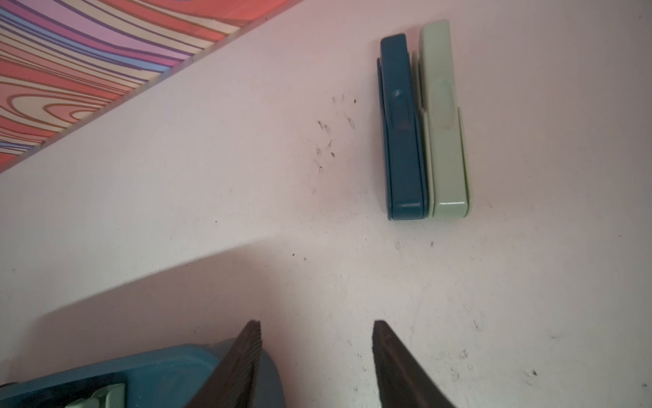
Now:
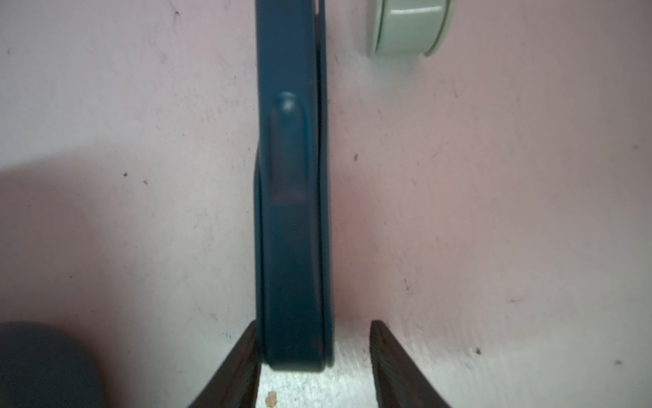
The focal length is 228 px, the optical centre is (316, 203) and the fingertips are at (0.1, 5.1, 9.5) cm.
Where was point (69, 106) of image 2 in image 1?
[261, 217]
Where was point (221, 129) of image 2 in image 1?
[348, 228]
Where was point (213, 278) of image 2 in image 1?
[348, 318]
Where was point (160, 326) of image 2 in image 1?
[315, 348]
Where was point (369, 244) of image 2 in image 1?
[446, 297]
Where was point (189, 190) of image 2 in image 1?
[331, 263]
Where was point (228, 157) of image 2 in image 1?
[353, 244]
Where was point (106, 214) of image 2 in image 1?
[282, 277]
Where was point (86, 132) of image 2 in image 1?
[270, 231]
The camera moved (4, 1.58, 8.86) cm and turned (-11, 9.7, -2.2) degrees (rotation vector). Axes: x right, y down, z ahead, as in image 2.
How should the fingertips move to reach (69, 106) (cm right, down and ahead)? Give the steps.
In image 1: (261, 217)
Lens distortion: small
Without the rotation = (261, 217) rotated by (11, -9.7, 2.2) degrees = (218, 169)
Parallax in x = 218 - 69 = 149 px
Pixels from centre = 218 - 316 = -98 px
Depth = (focal length * move right - pixels from centre * move ahead) / parallax = (228 * 4 - (-98) * 8.86) / 149 = (912 - (-868.28)) / 149 = 1780.28 / 149 = 11.9 cm
Right of the camera ≈ -12.9 cm
Down from the camera ≈ -4.7 cm
Offset = (right, down, depth) - fingertips = (-12.9, -4.7, 11.9) - (0.1, 5.1, 9.5) = (-13.0, -9.8, 2.4) cm
If I closed now, would that point be between the fingertips? no
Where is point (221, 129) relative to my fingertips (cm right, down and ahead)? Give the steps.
In image 1: (348, 228)
Lens distortion: small
Without the rotation = (348, 228) rotated by (11, -9.7, 2.2) degrees = (309, 184)
Parallax in x = 309 - 221 = 88 px
Pixels from centre = 309 - 316 = -7 px
Depth = (focal length * move right - pixels from centre * move ahead) / parallax = (228 * 4 - (-7) * 8.86) / 88 = (912 - (-62.02)) / 88 = 974.02 / 88 = 11.1 cm
Right of the camera ≈ -4.6 cm
Down from the camera ≈ -3.4 cm
Offset = (right, down, depth) - fingertips = (-4.6, -3.4, 11.1) - (0.1, 5.1, 9.5) = (-4.7, -8.5, 1.6) cm
If I closed now, would that point be between the fingertips? no
